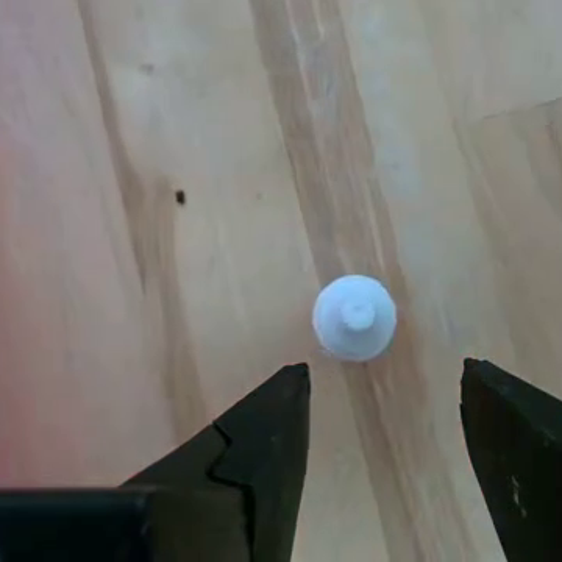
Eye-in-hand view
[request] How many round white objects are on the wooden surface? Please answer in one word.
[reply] One
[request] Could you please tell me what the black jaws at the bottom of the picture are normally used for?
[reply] They are normally used for gripping and picking up objects.
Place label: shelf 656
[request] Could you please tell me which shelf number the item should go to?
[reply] Shelf 656
[request] What move do the gripper fingers need, in their own frame, to reach the white cap at (355, 317) (cm)? Round it.
[reply] Left: 1 centimeter; up: 0 centimeters; forward: 2 centimeters
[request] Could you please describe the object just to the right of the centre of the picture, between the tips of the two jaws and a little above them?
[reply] It is a small, round white object with a raised knob in its middle.
